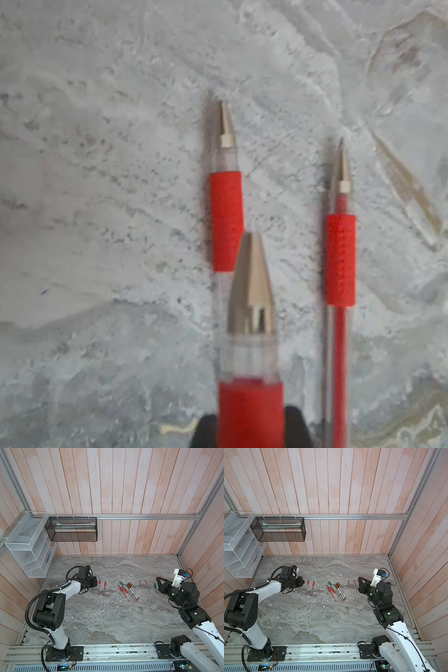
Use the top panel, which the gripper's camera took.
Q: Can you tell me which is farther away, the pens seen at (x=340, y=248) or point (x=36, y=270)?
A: The pens seen at (x=340, y=248).
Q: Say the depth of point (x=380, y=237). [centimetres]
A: Approximately 19.0 cm.
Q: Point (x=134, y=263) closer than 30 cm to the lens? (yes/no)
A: Yes.
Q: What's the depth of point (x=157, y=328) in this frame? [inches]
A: Approximately 6.3 in.
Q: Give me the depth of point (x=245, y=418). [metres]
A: Approximately 0.083 m.
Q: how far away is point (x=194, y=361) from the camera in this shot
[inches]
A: Approximately 6.4 in.
